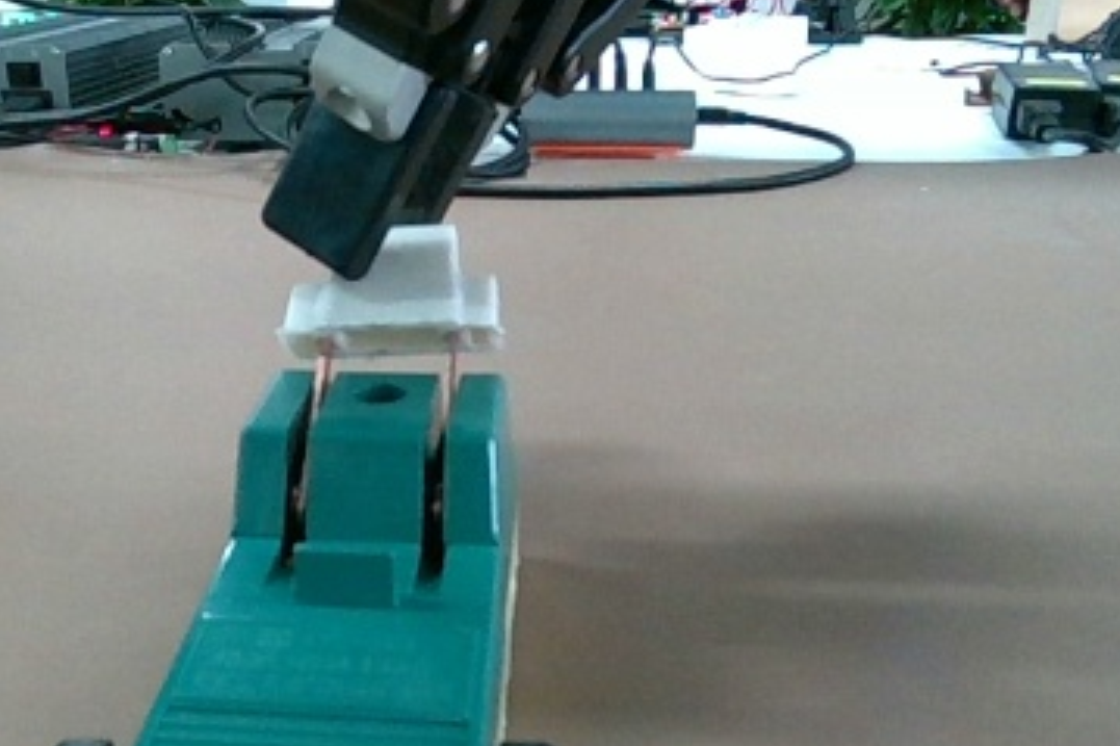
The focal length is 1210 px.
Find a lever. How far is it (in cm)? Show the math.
Position in the image: (385, 304)
Endpoints: (290, 295), (496, 289)
Apparent span = sqrt((496 - 290)^2 + (295 - 289)^2) = 206 px
Actual span: about 3.9 cm
Depth = focal length * actual span / apparent span = 1210 * 3.9 / 206 = 22.9 cm
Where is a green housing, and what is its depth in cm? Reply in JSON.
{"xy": [335, 697], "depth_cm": 15.4}
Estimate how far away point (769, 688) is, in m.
0.20
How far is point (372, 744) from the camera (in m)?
0.15
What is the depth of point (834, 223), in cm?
48.9
